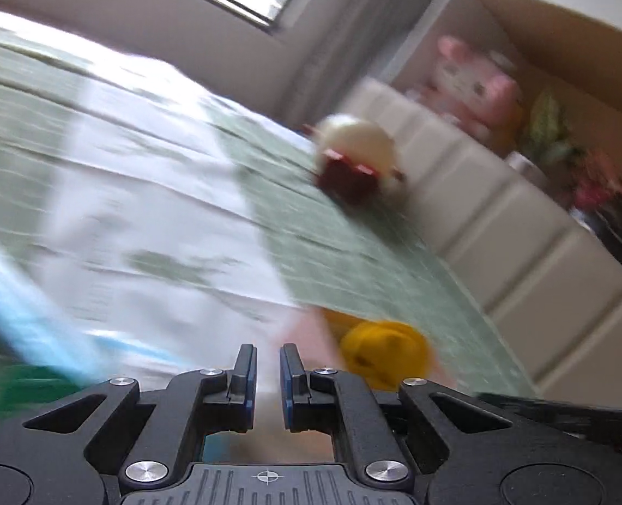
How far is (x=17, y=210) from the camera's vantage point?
326 mm

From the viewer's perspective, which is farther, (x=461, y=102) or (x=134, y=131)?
(x=461, y=102)

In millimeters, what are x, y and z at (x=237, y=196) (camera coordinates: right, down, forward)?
(-119, -91, 657)

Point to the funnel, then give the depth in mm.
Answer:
[380, 347], 418 mm

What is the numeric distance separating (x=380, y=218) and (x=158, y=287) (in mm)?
785

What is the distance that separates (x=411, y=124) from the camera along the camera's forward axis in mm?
1146

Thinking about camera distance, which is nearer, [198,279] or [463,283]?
[198,279]

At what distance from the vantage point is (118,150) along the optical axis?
0.546m

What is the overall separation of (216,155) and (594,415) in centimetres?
71.5

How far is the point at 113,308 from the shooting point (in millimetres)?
323

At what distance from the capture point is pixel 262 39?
75.20 inches

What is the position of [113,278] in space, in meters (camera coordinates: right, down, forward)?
(-0.183, 0.024, 0.348)

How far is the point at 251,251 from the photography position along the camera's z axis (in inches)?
21.57

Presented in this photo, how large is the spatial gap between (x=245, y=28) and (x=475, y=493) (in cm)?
217.6

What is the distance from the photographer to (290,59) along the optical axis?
201.7 cm

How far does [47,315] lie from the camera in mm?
267

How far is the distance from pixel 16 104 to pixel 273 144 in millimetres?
690

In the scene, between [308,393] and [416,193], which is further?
[416,193]
